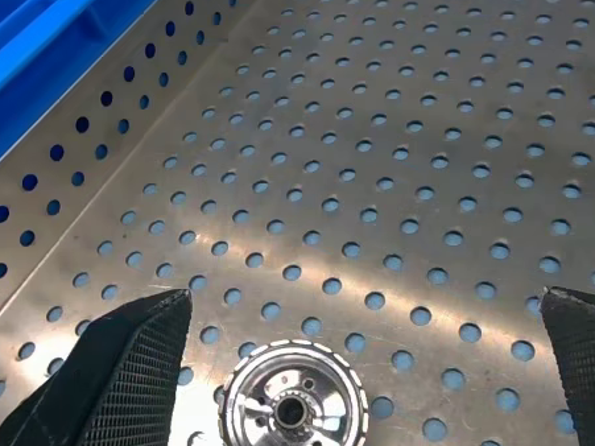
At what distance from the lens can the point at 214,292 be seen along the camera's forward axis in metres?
0.240

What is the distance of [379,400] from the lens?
7.88 inches

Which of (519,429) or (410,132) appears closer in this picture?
(519,429)

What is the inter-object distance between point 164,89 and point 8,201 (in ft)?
0.351

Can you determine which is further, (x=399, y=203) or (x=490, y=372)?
(x=399, y=203)

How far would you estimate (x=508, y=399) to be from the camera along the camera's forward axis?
0.633 feet

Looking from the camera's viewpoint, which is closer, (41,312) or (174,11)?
(41,312)

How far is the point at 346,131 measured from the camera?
0.283 metres

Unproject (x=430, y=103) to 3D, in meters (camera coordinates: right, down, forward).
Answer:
(0.073, -0.066, 0.287)

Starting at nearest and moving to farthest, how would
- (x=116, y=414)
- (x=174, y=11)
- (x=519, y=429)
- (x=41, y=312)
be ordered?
(x=116, y=414) < (x=519, y=429) < (x=41, y=312) < (x=174, y=11)

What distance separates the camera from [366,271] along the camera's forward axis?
0.767ft

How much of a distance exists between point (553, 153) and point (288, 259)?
13.9cm

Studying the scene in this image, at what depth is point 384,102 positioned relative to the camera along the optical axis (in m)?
0.291

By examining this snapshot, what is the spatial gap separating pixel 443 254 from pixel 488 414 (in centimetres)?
7.1

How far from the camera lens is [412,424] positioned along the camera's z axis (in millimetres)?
193

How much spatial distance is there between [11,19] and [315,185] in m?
0.191

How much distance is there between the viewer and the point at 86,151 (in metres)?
0.270

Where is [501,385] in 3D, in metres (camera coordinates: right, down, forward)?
(0.078, 0.063, 0.196)

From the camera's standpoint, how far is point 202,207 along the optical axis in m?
0.268

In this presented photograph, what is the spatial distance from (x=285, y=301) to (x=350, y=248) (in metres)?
0.039

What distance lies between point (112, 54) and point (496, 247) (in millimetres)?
209

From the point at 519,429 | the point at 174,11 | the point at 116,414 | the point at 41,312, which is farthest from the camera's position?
the point at 174,11

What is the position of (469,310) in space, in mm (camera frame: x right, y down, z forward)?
(71, 37, 215)
